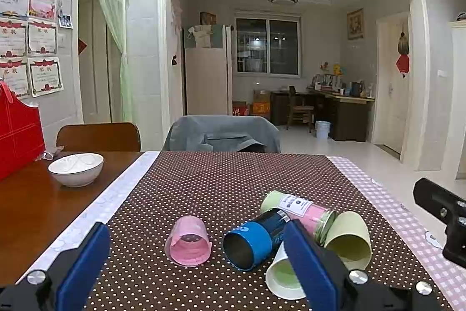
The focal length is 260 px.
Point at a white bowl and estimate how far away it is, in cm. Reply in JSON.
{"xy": [85, 173], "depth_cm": 65.2}
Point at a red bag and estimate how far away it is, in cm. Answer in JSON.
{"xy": [6, 141], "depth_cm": 72.8}
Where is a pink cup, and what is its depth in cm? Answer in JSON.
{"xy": [187, 245], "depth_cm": 38.8}
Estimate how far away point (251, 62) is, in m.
4.907
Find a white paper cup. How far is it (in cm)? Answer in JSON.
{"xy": [282, 282], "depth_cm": 32.6}
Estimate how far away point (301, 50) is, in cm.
462.8
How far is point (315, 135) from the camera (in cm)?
390.5
